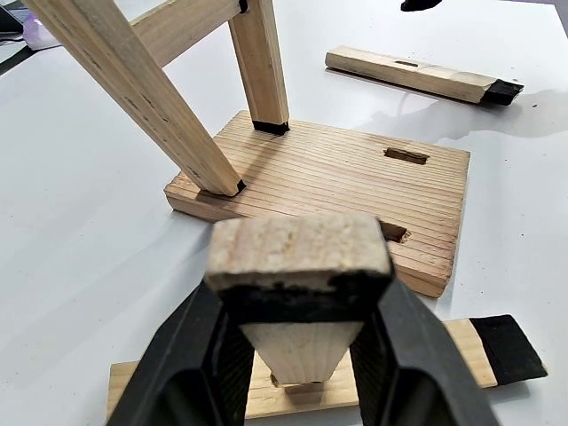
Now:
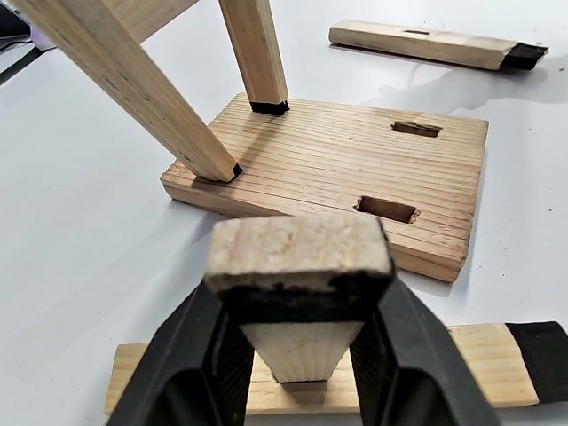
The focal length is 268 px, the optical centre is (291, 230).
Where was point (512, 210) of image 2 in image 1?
[490, 234]
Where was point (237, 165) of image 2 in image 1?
[241, 181]
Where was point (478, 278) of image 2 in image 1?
[460, 294]
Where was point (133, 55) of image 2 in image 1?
[157, 80]
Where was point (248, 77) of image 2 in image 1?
[252, 98]
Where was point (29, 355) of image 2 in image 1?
[28, 362]
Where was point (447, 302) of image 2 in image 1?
hidden
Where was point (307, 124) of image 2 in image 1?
[307, 145]
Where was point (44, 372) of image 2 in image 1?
[44, 379]
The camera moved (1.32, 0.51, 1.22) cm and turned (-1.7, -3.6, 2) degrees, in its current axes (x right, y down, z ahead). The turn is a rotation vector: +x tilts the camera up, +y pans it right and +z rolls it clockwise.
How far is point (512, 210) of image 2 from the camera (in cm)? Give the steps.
Match in image 1: (490, 234)
Lens distortion: small
With the camera's turn undone = (490, 234) rotated by (1.7, 3.6, -2) degrees = (517, 218)
Parallax in y = 218 - 210 = 8 px, too small to triangulate
Depth: about 18.4 cm
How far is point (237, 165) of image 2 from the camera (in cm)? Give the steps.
Match in image 1: (241, 181)
Lens distortion: small
With the camera's turn undone = (241, 181) rotated by (1.7, 3.6, -2) degrees = (256, 175)
Parallax in x = 256 - 237 = 19 px
Pixels from centre = 256 - 291 = -35 px
Depth = (focal length * move right - pixels from centre * move ahead) / parallax = (268 * 1.32 - (-35) * 1.22) / 19 = (353.76 - (-42.7)) / 19 = 396.46 / 19 = 20.9 cm
